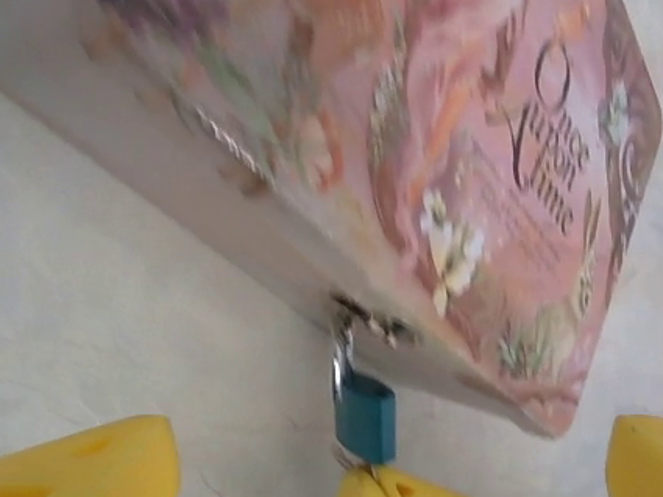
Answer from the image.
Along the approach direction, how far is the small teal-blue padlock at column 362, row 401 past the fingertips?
The small teal-blue padlock at column 362, row 401 is 8.5 centimetres ahead.

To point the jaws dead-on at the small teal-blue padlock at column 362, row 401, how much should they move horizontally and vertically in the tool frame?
It's 0.9 centimetres to the left and 6.9 centimetres down in the gripper's frame.

